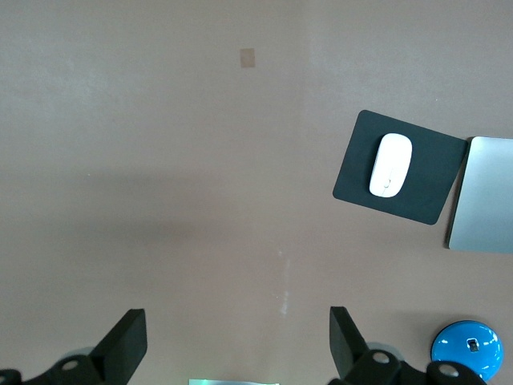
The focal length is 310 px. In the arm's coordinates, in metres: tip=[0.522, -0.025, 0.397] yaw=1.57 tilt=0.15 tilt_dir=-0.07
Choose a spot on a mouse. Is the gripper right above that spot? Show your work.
Mouse: pixel (390, 168)
Where the gripper would land: (255, 177)
Gap right in the image ≈ 0.232 m
Gap up in the image ≈ 0.016 m
Image right, in the arm's axes = (cos(yaw), sin(yaw)) = (cos(1.57), sin(1.57)) = (0.001, 1.000)
Image up, in the arm's axes = (-sin(yaw), cos(yaw)) = (-1.000, 0.001)
Move = gap right × image right + gap up × image up = 0.232 × (0.001, 1.000) + 0.016 × (-1.000, 0.001) = (-0.016, 0.232) m
New position = tip + move = (0.522, -0.025) + (-0.016, 0.232) = (0.506, 0.207) m
Distance to move = √((-0.016)² + 0.232²) = 0.233 m
Lined up (within 0.02 m)? 0.233 ≥ 0.02, so no
